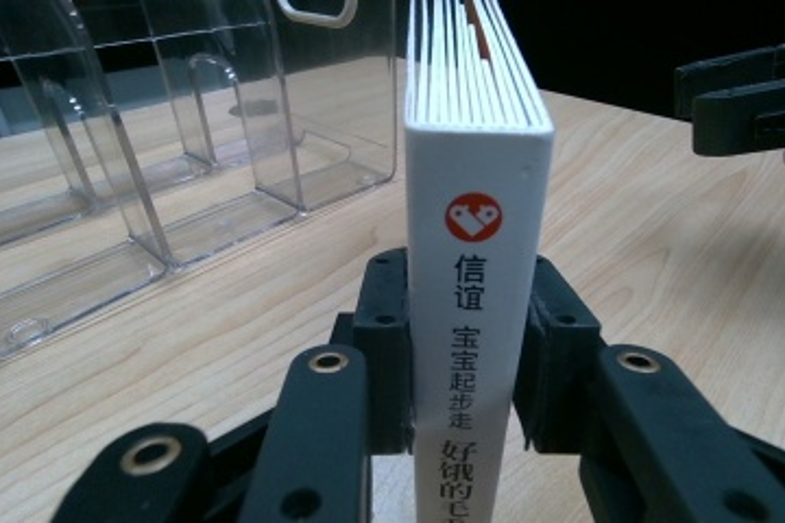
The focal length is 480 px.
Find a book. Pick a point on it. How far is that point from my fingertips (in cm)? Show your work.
Where the fingertips would meet: pixel (448, 293), depth ≈ 11.4 cm
Book: pixel (480, 131), depth ≈ 5.3 cm
Forward = object depth − fingertip depth = 5.3 − 11.4 = -6.1 cm
Right of the fingertips ≈ -0.1 cm
Down from the fingertips ≈ -2.2 cm
Straight-line distance = √(forward² + right² + down²) = √((-6.1)² + (-0.1)² + (-2.2)²) = 6.5 cm
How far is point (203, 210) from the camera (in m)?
0.293
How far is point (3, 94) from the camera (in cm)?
137.0
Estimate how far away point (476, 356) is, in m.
0.072
